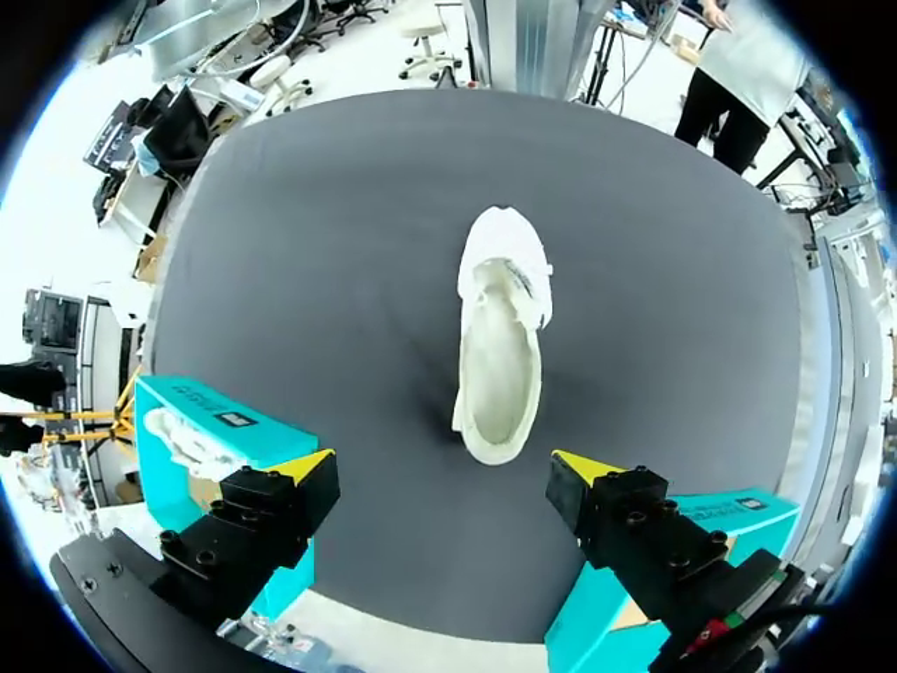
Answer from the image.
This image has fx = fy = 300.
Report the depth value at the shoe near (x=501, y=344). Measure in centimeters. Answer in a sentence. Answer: The shoe near (x=501, y=344) sits 26.6 cm from the camera.
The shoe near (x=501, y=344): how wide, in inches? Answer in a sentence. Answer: To grasp the shoe near (x=501, y=344), the gripper must open about 2.8 in.
